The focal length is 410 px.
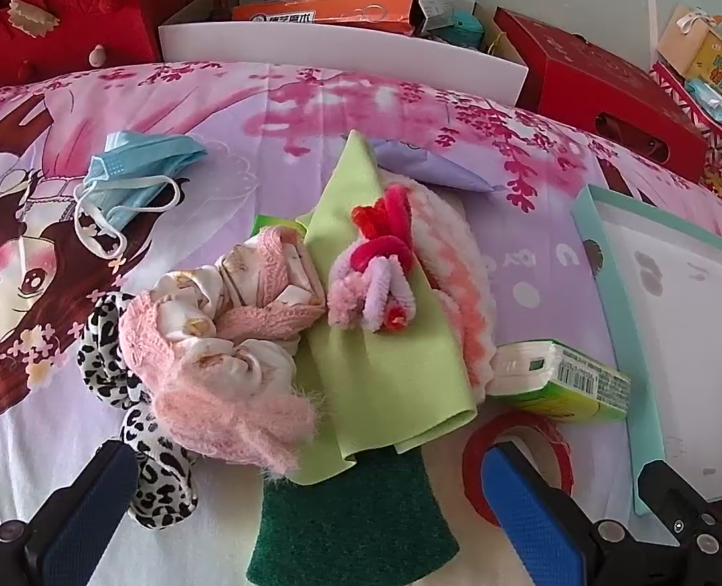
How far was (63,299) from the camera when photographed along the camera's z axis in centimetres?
18.5

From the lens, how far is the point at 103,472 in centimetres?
7.6

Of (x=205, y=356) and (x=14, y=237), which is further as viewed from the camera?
(x=14, y=237)

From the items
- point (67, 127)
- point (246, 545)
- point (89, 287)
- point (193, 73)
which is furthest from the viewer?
point (193, 73)

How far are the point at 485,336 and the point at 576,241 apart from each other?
0.167 m

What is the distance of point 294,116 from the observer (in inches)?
12.02

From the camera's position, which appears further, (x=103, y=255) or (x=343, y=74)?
(x=343, y=74)

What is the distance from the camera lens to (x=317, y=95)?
0.328 meters

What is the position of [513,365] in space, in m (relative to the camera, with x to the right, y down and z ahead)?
(0.063, 0.028, 0.158)

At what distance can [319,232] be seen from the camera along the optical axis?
0.177 meters

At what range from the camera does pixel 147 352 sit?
0.110 m

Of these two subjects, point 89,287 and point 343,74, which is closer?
point 89,287

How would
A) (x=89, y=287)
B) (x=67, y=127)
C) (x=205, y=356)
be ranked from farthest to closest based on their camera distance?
1. (x=67, y=127)
2. (x=89, y=287)
3. (x=205, y=356)

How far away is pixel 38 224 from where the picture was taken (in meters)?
0.209

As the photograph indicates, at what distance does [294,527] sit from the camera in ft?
0.394

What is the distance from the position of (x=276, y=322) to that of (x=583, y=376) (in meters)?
0.123

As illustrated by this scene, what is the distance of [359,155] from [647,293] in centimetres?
23.9

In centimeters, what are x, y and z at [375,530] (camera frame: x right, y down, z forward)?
(0.7, 8.1, 12.4)

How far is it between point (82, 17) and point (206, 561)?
51.8 cm

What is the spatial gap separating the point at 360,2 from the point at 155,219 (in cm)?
32.6

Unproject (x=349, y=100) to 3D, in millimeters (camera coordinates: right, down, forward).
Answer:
(-6, -169, 330)

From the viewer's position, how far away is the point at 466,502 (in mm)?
162

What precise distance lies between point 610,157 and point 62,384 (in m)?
0.505
